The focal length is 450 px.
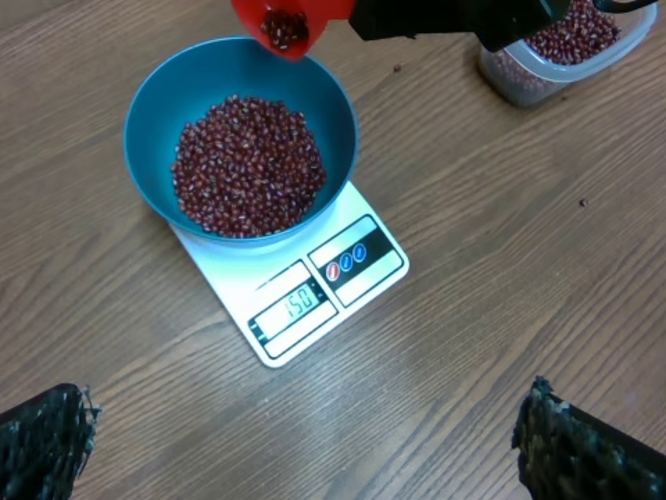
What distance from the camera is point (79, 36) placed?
450 millimetres

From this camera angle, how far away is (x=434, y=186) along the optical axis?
441 mm

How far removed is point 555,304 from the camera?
0.417 metres

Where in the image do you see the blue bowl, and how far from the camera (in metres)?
(151, 113), 0.337 metres

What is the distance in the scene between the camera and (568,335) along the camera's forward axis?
1.345 ft

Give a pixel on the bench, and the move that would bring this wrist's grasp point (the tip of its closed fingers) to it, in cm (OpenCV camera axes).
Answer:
[584,278], offset (24.0, -0.8, 33.4)

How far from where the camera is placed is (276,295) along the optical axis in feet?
1.214

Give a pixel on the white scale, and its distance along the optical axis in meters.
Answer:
(328,284), 0.380 meters

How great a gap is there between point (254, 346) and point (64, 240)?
19.4 cm

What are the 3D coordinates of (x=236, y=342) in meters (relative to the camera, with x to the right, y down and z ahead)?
(-0.081, 0.077, 0.373)

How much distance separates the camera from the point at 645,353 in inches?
16.28

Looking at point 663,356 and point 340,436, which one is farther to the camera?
point 663,356

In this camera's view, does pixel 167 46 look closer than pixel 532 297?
No

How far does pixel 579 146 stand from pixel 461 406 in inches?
11.54

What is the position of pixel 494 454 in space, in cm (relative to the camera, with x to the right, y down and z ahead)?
(13.1, 16.6, 37.1)

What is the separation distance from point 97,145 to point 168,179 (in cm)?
11.3

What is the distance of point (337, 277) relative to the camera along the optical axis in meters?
0.382

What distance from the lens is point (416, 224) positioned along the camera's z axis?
0.426m

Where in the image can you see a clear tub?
(564, 50)

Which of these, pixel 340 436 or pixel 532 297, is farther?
pixel 532 297

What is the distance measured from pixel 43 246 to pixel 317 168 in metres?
0.248
